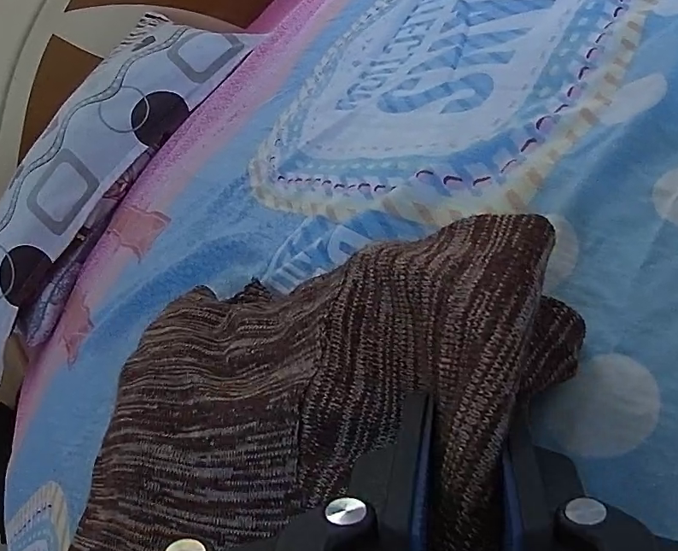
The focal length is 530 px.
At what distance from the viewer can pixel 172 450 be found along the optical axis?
164mm

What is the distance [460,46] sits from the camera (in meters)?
0.28

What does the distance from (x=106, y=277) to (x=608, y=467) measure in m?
0.51

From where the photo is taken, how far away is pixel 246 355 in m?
0.17

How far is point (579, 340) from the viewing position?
0.13m

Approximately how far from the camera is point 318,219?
0.27 metres

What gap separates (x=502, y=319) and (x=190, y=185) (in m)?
0.41

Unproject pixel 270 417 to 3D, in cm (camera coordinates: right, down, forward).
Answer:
(-2.0, 3.9, 14.3)

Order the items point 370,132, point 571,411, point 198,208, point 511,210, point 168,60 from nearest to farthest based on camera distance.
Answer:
point 571,411
point 511,210
point 370,132
point 198,208
point 168,60

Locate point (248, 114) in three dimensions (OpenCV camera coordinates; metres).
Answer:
(-0.093, -0.156, 0.494)

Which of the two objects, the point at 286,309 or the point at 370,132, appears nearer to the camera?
the point at 286,309

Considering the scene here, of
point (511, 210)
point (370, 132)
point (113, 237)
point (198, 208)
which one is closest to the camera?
point (511, 210)

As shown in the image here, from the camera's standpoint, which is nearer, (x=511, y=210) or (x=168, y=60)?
(x=511, y=210)

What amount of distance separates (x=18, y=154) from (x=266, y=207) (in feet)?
2.71

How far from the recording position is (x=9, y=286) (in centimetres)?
58.8

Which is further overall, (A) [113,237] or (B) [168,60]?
(B) [168,60]

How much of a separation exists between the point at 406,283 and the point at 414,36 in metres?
0.28

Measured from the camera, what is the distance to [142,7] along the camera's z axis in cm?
91.7

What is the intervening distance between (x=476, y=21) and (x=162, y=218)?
0.32 metres

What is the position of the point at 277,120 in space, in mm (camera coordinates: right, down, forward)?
(-54, -128, 424)

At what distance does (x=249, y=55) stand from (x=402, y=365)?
0.66 meters

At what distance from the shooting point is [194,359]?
7.58 inches

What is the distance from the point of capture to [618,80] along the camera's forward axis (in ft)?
0.57
